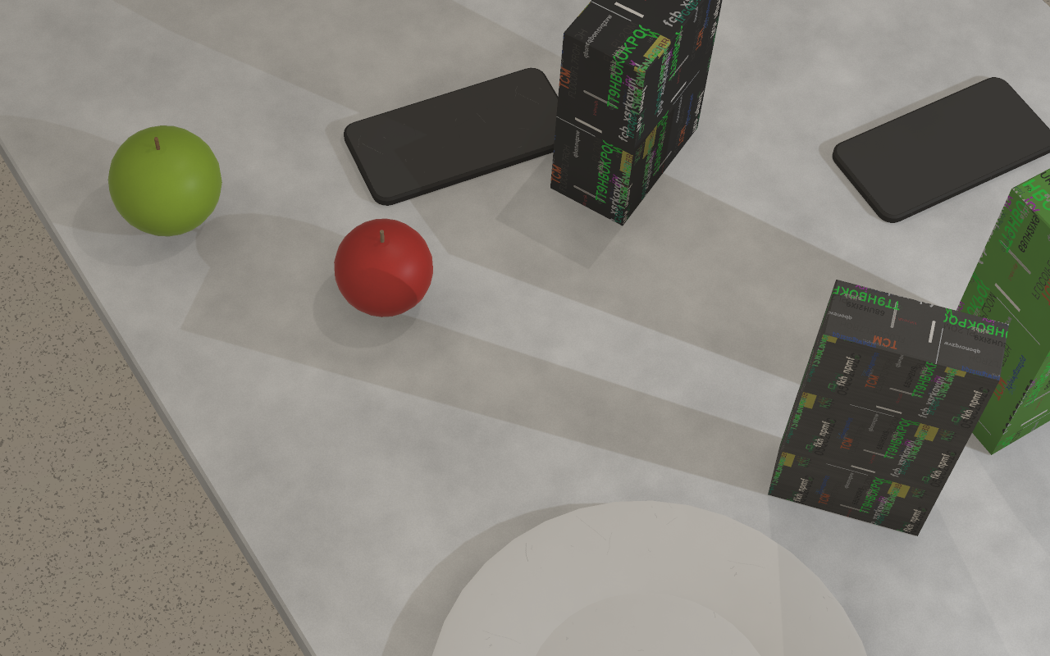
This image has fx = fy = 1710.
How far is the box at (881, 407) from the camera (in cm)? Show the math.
Actual size ≈ 9.5 cm
Opposite edges: (800, 385), (971, 432)
Size in pixels = √((971 - 800)² + (432 - 385)²) = 177 px
Distance = focal length · actual size / size in pixels = 1710 · 9.5 / 177 = 91.8 cm
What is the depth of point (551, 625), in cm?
98.6
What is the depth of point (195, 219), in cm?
110.1
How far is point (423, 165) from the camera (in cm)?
116.2
